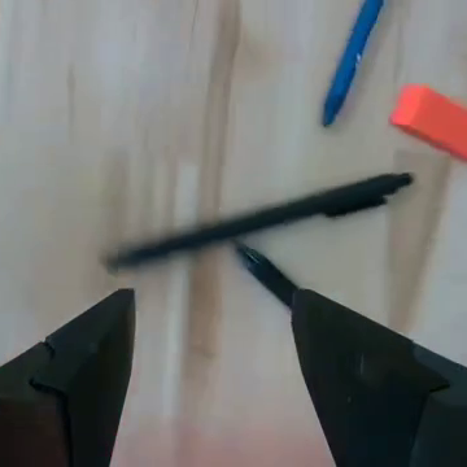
Operator: Name the side of the black pen at (357, 196) where the orange eraser is, right or left.
Robot: Right
Operator: Would nudging the blue pen at (345, 65) leftward in the camera's view give it more room from the orange eraser?
Robot: Yes
Operator: If y grows downward from the top of the photo, does the blue pen at (345, 65) have a bigger y than the black pen at (357, 196)?
Robot: No
Operator: Measured horizontally, which side edge of the photo is a longer distance from the blue pen at (345, 65): left or right?
Robot: Left
Operator: Which thirds line could the black pen at (357, 196) reach without crossing the centre of the frame: left or right?
Robot: Right
